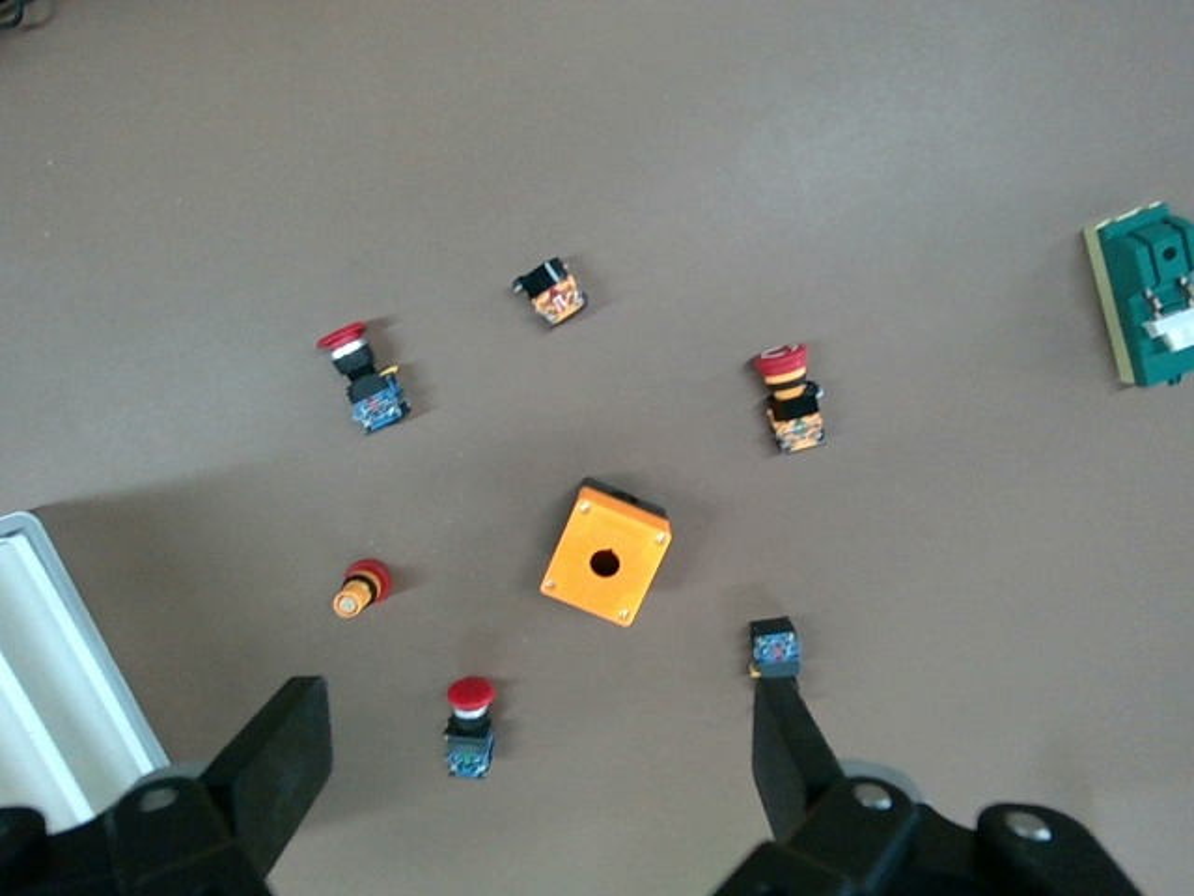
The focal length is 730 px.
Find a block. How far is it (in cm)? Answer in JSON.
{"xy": [616, 540], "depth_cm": 51.5}
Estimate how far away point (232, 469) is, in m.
0.581
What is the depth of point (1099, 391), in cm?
54.0
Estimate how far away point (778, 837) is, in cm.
13.2
